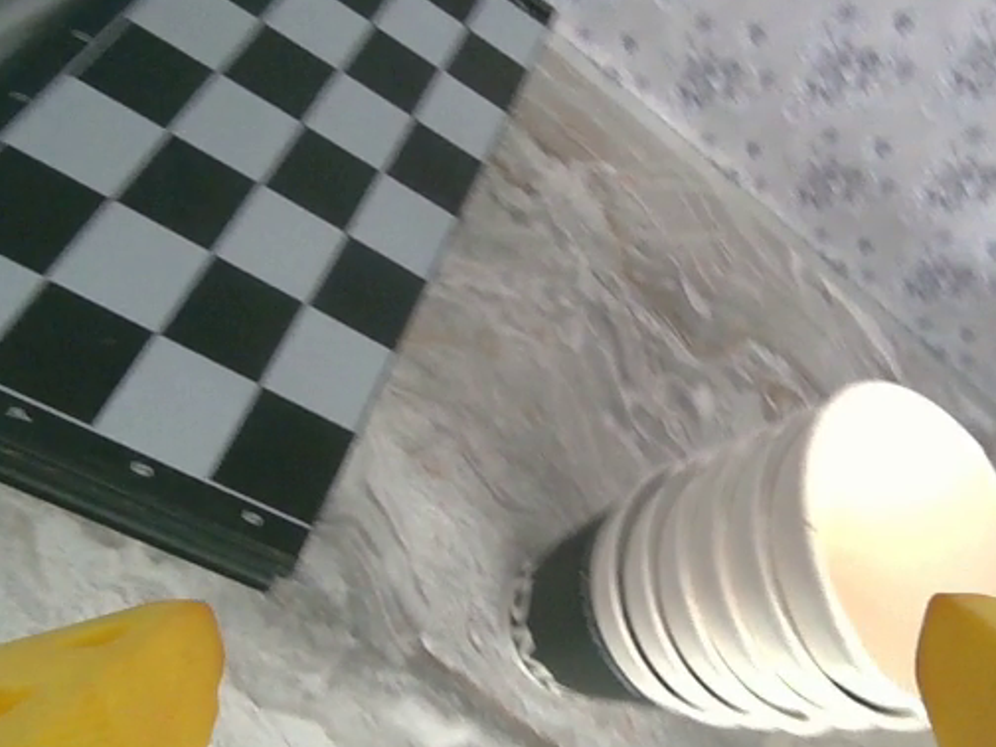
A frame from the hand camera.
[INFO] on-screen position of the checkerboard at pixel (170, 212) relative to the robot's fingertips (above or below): Above
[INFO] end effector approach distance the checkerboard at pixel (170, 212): 22.2 cm
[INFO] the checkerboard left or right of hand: Left
